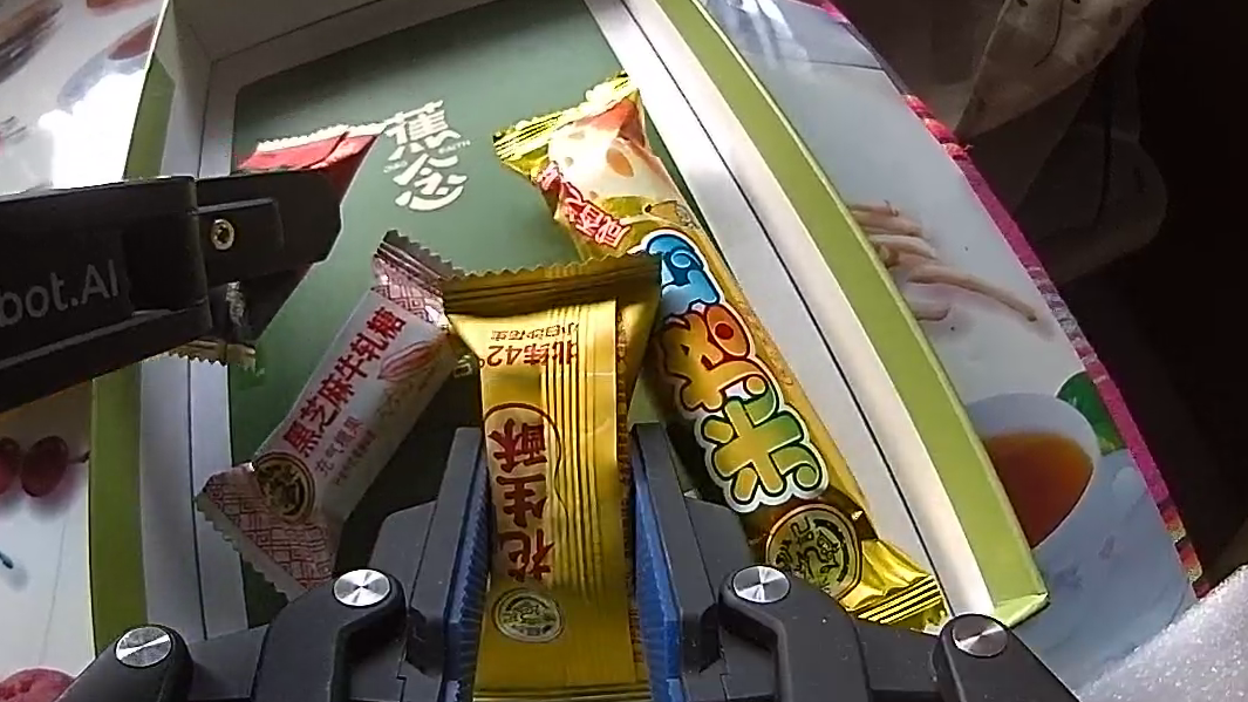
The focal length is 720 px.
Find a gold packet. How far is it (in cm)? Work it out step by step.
Position in the image: (721, 375)
Opposite edges: (668, 409), (773, 345)
Span in pixels = sqrt((773 - 668)^2 + (409 - 345)^2) = 123 px
Real span: about 2.1 cm
Distance from the camera = focal length * real span / span in pixels = 720 * 2.1 / 123 = 12.3 cm
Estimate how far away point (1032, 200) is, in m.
0.504
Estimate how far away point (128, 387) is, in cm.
13.4
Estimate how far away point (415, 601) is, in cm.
7.7
